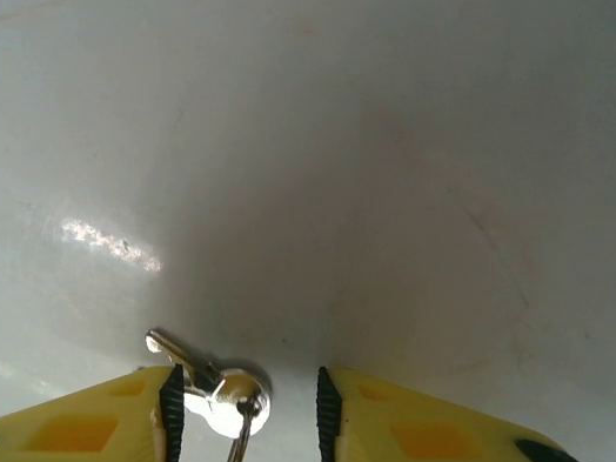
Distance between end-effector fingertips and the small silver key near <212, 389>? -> 1.1cm.
